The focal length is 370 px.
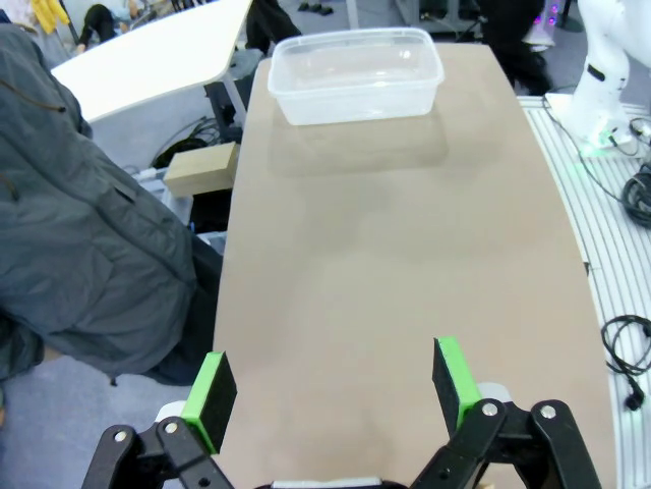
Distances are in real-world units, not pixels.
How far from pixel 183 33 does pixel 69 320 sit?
3.464 feet

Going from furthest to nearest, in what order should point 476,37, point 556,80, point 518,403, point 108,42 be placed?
point 476,37 → point 556,80 → point 108,42 → point 518,403

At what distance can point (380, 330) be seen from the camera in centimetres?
51.1

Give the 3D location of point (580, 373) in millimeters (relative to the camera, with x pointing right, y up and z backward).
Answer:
(368, -180, -432)

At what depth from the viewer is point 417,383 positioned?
46.9 cm

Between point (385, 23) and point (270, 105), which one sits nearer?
point (270, 105)

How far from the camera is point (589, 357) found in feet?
1.441

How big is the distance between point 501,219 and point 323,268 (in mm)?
304

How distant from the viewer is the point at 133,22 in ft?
9.537

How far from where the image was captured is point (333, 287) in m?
0.551

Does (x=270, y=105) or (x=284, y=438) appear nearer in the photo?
(x=284, y=438)

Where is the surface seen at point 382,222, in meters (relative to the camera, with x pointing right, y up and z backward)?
(0.087, 0.044, -0.592)

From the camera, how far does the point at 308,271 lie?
0.569 meters

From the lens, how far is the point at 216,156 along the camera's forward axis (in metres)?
1.639

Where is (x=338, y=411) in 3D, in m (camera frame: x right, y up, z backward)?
(0.013, -0.217, -0.467)

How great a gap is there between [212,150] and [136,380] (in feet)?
3.718

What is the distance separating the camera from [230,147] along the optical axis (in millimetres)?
1651

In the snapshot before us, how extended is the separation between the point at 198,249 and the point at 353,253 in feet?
1.273

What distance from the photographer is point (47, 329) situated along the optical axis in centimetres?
41.5

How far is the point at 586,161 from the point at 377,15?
7.906 ft

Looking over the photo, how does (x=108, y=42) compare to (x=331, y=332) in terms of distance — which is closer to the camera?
(x=331, y=332)

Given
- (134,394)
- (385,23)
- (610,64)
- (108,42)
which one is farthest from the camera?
(385,23)

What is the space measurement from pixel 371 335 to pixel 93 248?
42.7 cm
